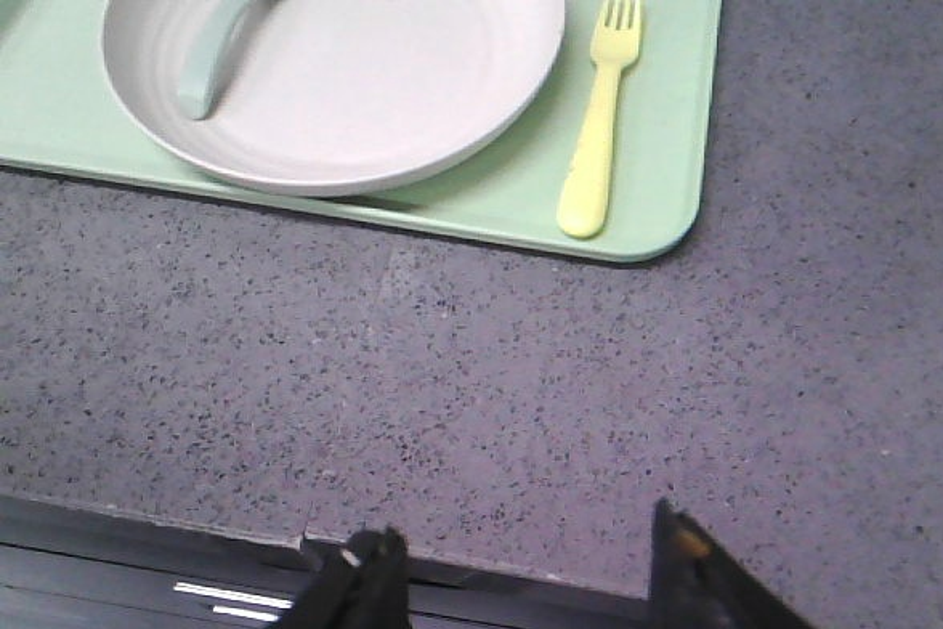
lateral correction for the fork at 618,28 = right
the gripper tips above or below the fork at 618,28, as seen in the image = below
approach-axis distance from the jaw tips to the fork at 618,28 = 0.365 metres
